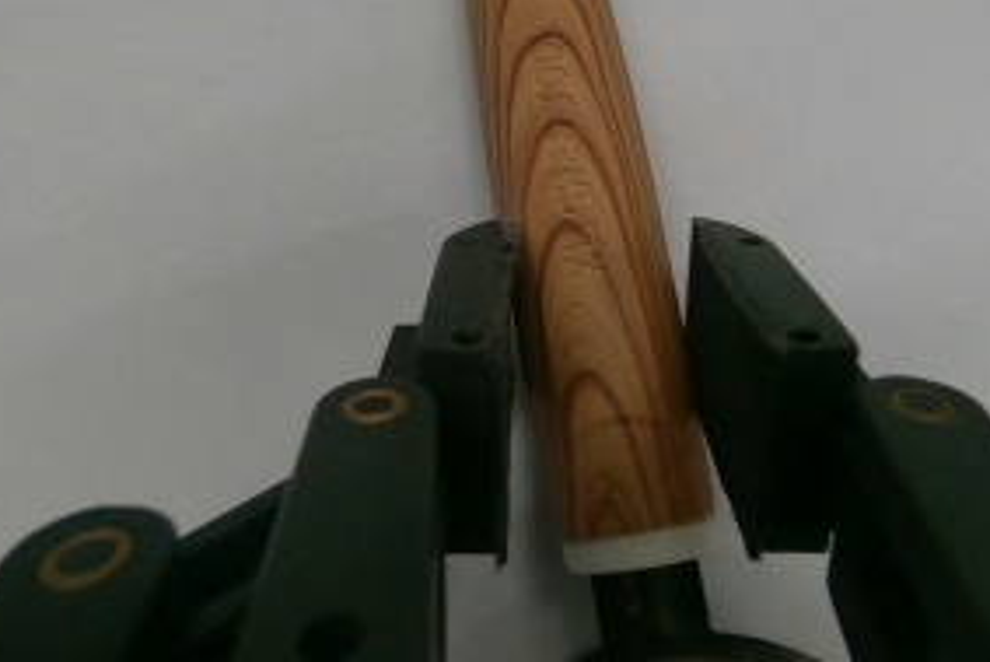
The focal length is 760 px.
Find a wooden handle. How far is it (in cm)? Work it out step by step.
Location: (568, 162)
Opposite edges: (500, 205), (647, 177)
Apparent size = √((647 − 500)² + (205 − 177)²) = 150 px
True size ≈ 1.9 cm
Depth = focal length × true size / apparent size = 760 × 1.9 / 150 = 9.6 cm
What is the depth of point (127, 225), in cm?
12.1
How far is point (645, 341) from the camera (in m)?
0.09
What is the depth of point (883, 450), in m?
0.07
